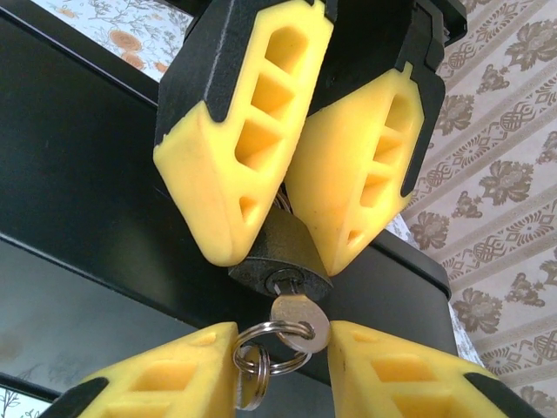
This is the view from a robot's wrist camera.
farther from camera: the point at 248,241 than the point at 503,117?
No.

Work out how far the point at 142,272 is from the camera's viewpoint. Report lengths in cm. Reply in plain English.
Looks like 9.9 cm.

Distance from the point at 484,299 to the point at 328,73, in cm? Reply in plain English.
~50.9 cm

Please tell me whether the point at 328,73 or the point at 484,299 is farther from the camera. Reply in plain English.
The point at 484,299 is the farther one.

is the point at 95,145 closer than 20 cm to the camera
Yes.

